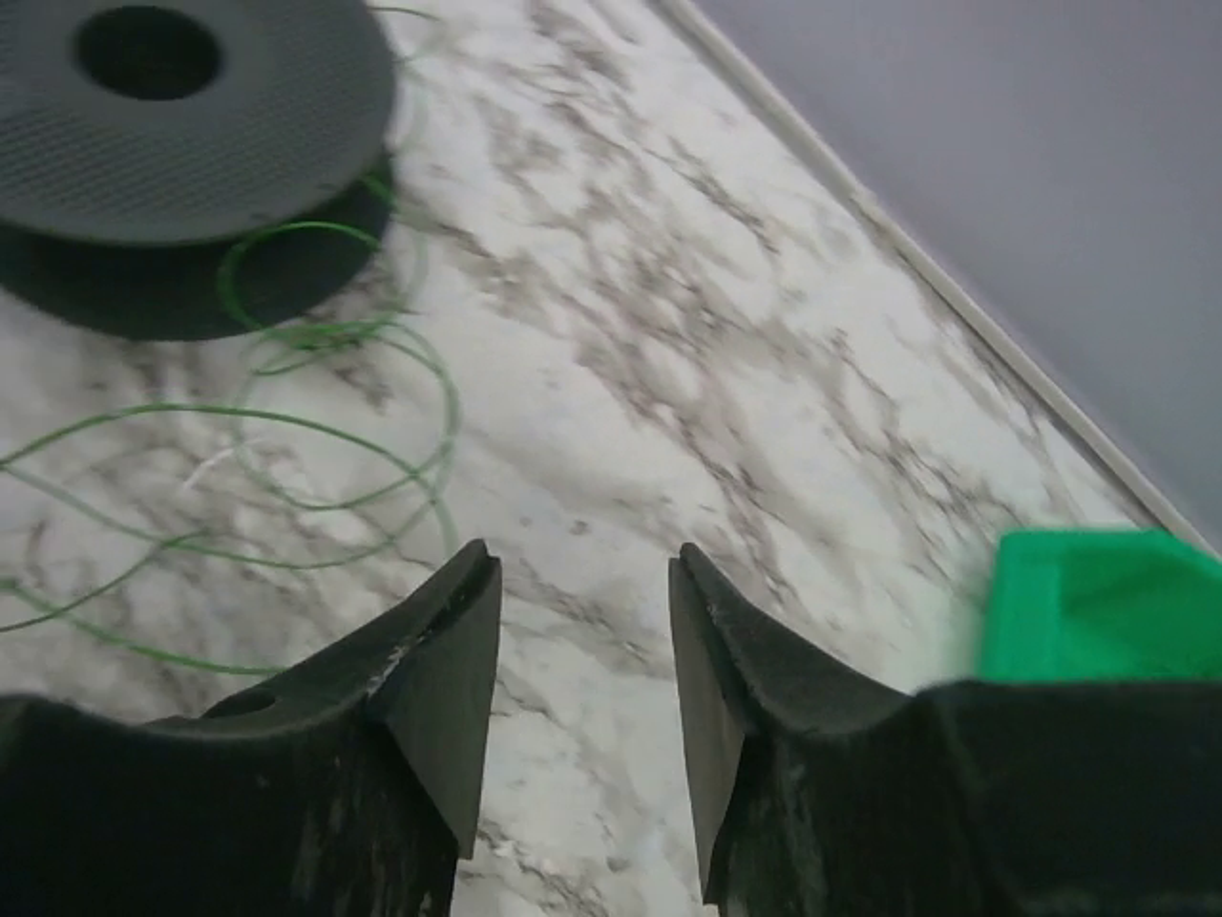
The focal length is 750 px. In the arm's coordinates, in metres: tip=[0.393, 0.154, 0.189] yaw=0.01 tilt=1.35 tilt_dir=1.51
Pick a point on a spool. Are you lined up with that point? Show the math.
Spool: at (172, 128)
Where the gripper would land, going straight down: (481, 707)
Offset right in the image ≈ -0.145 m
Offset up in the image ≈ 0.202 m
Image right, in the arm's axes = (cos(yaw), sin(yaw)) = (cos(0.01), sin(0.01)) = (1.000, 0.010)
Image up, in the arm's axes = (-sin(yaw), cos(yaw)) = (-0.010, 1.000)
Move = offset right · image right + offset up · image up = -0.145 · (1.000, 0.010) + 0.202 · (-0.010, 1.000) = (-0.147, 0.201) m
Target = tip + move = (0.393, 0.154) + (-0.147, 0.201) = (0.246, 0.355) m
Length of the move = √((-0.147)² + 0.201²) = 0.249 m
Lined up (within 0.02 m)? 0.249 ≥ 0.02, so no
